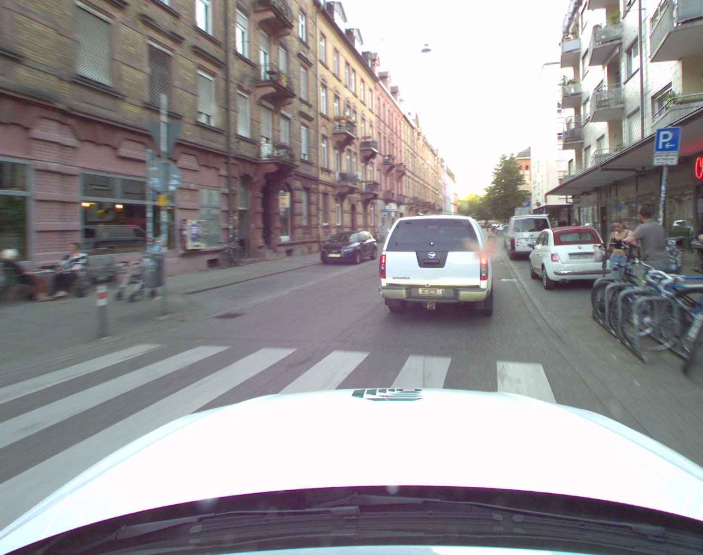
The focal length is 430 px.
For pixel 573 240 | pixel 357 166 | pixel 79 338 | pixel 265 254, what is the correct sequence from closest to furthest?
pixel 79 338 < pixel 573 240 < pixel 265 254 < pixel 357 166

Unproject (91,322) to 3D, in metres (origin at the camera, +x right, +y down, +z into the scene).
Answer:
(-4.42, 0.72, 7.78)

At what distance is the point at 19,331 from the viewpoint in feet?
23.9

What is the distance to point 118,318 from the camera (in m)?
8.25

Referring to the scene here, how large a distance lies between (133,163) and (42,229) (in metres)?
3.46

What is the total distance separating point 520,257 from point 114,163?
1613cm

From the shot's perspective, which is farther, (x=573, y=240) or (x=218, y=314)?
(x=573, y=240)

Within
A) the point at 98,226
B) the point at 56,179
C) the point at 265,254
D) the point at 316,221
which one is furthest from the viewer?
the point at 316,221

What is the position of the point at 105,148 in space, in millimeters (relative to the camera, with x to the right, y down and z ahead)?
(-6729, -3560, 11903)

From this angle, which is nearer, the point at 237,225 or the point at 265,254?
the point at 237,225

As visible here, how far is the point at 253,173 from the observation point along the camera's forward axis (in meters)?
18.7

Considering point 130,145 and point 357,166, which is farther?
point 357,166

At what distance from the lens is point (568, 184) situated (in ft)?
76.1

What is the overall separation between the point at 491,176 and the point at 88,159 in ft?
202

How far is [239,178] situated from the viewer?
17732mm

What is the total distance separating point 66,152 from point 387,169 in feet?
111

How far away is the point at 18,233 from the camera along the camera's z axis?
10.00 m

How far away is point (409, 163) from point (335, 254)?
41.5 m

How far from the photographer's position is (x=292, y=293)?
1073 centimetres

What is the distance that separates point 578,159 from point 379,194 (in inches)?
730

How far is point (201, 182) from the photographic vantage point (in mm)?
15815

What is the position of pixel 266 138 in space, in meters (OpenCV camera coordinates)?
(-4.11, -6.74, 20.43)

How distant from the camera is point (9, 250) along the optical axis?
922 cm
